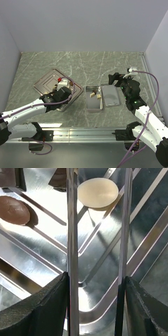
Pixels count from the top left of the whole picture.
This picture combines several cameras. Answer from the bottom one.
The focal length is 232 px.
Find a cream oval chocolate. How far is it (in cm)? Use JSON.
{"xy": [97, 192], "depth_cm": 21.6}
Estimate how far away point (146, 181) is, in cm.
23.2
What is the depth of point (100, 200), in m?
0.218
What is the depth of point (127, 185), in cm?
23.2
